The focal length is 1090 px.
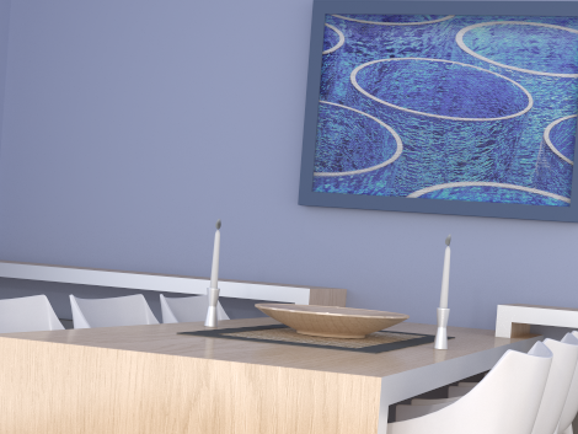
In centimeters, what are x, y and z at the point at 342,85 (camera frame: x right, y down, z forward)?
(24, -57, 479)

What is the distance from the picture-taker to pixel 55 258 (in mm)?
5352

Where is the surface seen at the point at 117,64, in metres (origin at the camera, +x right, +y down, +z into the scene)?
(-0.80, -0.71, 5.29)

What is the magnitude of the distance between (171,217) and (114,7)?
3.39 feet

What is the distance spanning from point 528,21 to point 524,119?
408 millimetres

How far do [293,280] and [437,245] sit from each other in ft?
2.23

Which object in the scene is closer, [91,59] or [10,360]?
[10,360]

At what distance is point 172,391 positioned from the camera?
2.48 meters

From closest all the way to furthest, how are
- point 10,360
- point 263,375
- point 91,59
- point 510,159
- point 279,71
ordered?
point 263,375 → point 10,360 → point 510,159 → point 279,71 → point 91,59

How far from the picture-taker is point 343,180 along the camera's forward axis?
476cm

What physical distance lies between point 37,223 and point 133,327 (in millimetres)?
2306

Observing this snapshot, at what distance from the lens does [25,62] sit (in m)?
5.48

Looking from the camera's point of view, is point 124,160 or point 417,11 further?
point 124,160

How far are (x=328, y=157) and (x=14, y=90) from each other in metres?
1.69

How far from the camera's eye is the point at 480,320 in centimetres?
457

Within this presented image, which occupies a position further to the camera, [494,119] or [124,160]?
[124,160]

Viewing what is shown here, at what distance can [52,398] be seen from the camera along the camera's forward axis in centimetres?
259

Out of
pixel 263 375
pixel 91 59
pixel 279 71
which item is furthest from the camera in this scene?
pixel 91 59

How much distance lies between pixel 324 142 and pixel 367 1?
0.63m

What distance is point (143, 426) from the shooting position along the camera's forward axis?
2.50 m

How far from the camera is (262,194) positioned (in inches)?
196

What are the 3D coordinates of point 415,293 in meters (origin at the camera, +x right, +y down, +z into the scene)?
(0.54, 0.33, 4.68)

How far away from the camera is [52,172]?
17.7 feet
